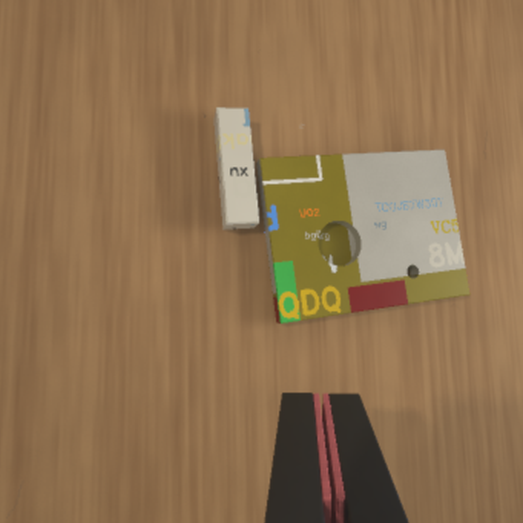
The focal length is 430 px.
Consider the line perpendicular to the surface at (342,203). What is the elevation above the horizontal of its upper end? roughly 90 degrees
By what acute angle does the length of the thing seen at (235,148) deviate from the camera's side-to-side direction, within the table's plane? roughly 84 degrees
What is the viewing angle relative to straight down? roughly 12 degrees
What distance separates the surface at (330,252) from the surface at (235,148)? roughly 7.1cm
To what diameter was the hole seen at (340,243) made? roughly 2.4cm
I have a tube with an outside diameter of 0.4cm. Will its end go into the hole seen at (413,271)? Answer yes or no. yes
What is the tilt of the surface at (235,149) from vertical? roughly 90 degrees
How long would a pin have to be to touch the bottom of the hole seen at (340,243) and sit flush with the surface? roughly 0.7cm
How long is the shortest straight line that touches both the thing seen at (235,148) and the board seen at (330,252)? roughly 0.4cm
